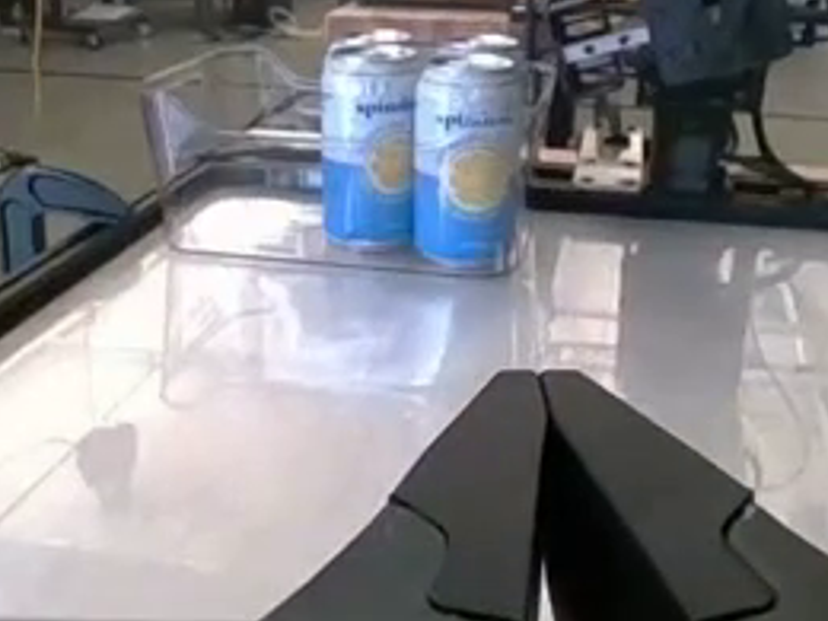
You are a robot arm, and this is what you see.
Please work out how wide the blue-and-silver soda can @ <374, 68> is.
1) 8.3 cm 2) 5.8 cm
2
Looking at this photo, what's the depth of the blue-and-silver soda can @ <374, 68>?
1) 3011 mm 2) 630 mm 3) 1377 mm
2
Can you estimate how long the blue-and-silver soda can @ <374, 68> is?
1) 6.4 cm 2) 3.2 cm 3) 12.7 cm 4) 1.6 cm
3
